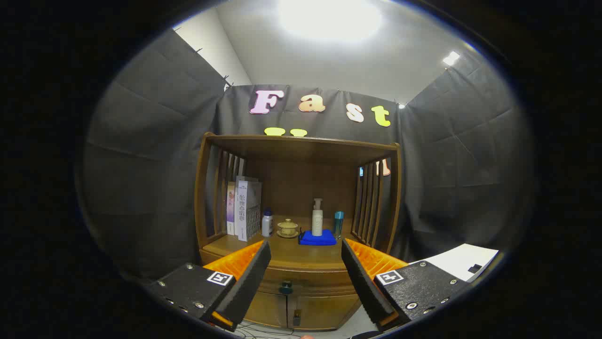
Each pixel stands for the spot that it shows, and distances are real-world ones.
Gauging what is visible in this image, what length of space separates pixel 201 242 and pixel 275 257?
0.228 m

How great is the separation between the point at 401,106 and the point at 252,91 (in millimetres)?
1597

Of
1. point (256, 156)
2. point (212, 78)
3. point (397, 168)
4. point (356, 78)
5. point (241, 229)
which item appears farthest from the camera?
point (356, 78)

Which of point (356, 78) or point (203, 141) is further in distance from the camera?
point (356, 78)

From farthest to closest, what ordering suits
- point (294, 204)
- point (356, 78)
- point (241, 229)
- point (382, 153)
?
point (356, 78) > point (294, 204) > point (241, 229) > point (382, 153)

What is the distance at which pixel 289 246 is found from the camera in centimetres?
47.8

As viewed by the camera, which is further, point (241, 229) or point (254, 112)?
point (254, 112)

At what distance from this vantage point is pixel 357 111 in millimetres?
1234

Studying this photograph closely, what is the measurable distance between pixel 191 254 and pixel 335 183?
105.9cm

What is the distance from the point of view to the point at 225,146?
0.442 m

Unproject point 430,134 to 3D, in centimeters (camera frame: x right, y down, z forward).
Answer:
(97.7, -37.0, 86.0)

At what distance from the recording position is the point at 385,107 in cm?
129.3

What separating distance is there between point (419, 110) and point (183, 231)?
212.5cm

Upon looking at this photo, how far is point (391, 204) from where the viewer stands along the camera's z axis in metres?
0.353

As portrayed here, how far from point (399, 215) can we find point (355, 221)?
2.329ft

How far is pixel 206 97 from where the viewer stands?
96.3cm

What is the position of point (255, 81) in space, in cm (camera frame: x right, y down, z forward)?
(-98.8, -216.4, 242.6)

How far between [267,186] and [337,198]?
32.6cm

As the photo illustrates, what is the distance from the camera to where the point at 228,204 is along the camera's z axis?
0.506m

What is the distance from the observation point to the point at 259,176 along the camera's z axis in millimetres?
689

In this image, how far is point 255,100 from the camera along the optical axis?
1218mm

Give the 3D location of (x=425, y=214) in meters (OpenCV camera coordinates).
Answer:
(0.852, 0.314, 0.807)

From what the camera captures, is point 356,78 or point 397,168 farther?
point 356,78
